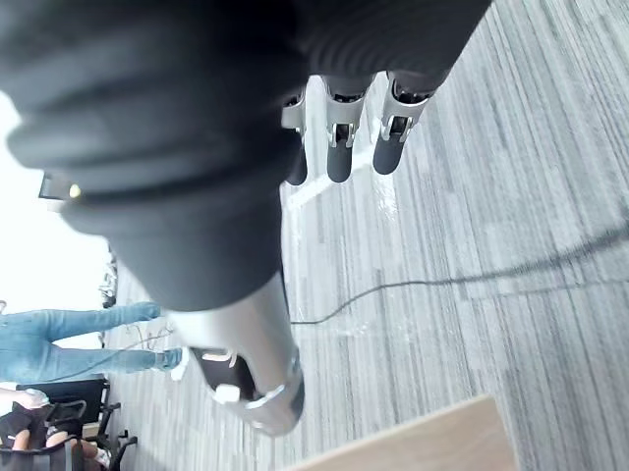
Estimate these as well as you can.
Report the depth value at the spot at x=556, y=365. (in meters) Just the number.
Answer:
0.505
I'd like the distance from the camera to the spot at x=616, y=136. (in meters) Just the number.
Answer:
0.489
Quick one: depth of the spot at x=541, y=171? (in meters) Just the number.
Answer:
0.570
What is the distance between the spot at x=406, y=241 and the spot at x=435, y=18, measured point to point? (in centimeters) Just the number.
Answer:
76.1
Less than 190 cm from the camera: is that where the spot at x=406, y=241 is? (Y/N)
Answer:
Y
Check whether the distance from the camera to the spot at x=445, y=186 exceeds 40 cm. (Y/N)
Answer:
Y
